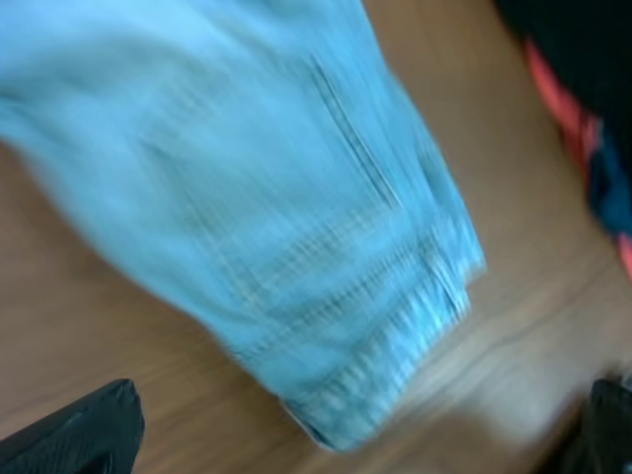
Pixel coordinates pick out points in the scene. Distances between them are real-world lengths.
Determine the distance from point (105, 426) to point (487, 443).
Approximately 34.7 centimeters.
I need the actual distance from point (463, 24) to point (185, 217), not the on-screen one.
Approximately 37.7 centimeters.
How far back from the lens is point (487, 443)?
Approximately 35.5 centimeters.
